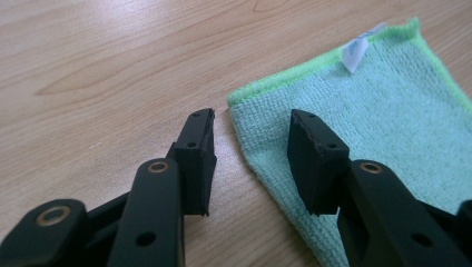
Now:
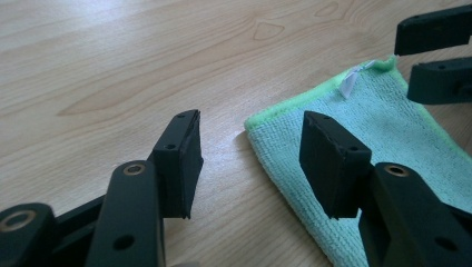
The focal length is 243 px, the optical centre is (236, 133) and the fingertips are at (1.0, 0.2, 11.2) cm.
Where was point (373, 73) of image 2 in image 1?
[389, 42]
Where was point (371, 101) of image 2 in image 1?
[384, 76]
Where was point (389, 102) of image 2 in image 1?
[408, 77]
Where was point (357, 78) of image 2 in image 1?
[368, 48]
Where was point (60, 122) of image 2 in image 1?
[37, 102]
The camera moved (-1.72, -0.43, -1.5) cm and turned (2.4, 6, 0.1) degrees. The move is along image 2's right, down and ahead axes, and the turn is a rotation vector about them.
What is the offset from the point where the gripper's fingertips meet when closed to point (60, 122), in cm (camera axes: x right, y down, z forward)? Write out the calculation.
Match in image 1: (37, 102)
Lens distortion: small
With the camera's turn undone = (37, 102) rotated by (-2.4, -6, -0.1) degrees = (-9, 110)
Shift in x = -9 - 60 = -69 px
Pixels from centre = -9 - 236 = -245 px
Depth = (focal length * move right - pixels from centre * move ahead) / shift = (243 * (-1.72) - (-245) * (-1.5)) / (-69) = (-417.96 - 367.5) / (-69) = -785.46 / (-69) = 11.4 cm
Right of the camera = (x - centre x) * depth / focal length = (60 - 236) * 11.4 / 243 = -8.3 cm
Down from the camera = (y - centre y) * depth / focal length = (122 - 133) * 11.4 / 243 = -0.5 cm
From the fingertips = (right, down, depth) - fingertips = (-8.3, -0.5, 11.4) - (1.0, 0.2, 11.2) = (-9.3, -0.7, 0.2) cm
Would the fingertips close on that exact spot? no
